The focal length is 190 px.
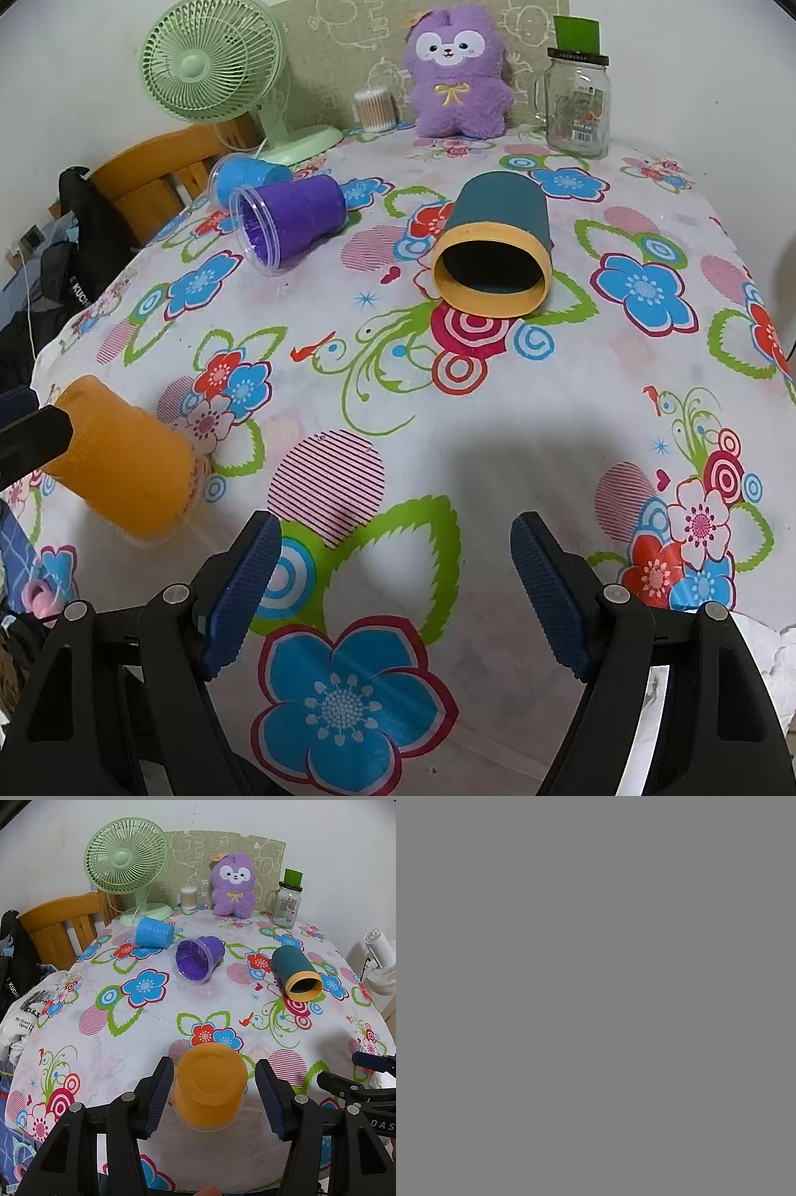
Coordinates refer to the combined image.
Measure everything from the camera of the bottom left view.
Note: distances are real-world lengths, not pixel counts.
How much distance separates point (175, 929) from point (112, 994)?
26.3 centimetres

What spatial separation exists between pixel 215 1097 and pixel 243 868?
1.953ft

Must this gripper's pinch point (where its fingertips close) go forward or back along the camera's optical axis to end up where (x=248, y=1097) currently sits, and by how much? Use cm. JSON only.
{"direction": "forward", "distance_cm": 5.9}

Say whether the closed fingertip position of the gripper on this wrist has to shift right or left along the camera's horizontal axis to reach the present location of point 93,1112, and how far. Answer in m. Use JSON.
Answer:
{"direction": "left", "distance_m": 0.060}

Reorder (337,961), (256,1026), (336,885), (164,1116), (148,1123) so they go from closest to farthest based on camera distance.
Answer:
(148,1123) < (164,1116) < (256,1026) < (337,961) < (336,885)

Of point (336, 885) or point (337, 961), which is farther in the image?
point (336, 885)

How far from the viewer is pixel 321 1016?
265 mm

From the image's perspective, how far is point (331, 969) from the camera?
362 millimetres

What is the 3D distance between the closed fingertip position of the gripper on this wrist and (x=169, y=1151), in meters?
0.121

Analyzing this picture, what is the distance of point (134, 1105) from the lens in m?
0.070

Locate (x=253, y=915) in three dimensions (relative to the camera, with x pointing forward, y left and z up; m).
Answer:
(0.558, -0.177, 0.273)

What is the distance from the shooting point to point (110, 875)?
1.157ft

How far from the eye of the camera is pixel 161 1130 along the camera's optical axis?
0.161 metres

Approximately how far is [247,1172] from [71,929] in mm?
949

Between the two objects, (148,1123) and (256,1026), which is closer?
(148,1123)

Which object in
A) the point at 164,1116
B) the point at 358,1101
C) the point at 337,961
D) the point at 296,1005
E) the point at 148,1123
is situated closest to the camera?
the point at 148,1123

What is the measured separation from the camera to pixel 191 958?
34.2cm

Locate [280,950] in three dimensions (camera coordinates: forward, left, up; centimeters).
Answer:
(32.2, -15.2, 9.2)

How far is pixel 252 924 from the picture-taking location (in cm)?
50.5

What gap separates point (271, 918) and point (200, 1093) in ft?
1.836

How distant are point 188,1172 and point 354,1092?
0.573ft

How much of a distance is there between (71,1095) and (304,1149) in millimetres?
259

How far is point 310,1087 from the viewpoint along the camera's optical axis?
0.607 feet

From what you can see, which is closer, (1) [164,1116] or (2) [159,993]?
(1) [164,1116]

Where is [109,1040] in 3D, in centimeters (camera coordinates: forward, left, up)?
(24.1, 12.8, -5.8)

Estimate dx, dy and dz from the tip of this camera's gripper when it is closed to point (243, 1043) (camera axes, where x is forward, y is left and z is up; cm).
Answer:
(10.9, -5.0, -1.5)

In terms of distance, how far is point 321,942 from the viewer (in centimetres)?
46.4
